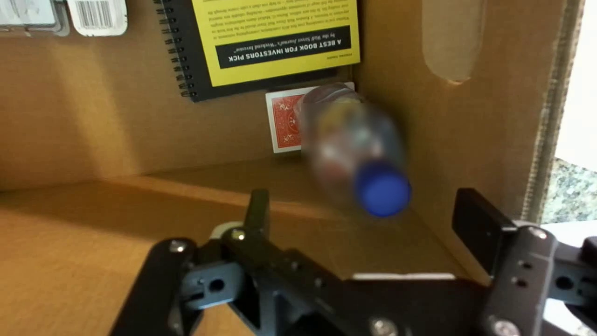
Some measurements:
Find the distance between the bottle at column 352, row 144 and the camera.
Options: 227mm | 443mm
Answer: 227mm
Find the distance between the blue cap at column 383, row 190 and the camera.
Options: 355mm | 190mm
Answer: 190mm
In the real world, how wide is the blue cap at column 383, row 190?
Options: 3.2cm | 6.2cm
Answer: 3.2cm
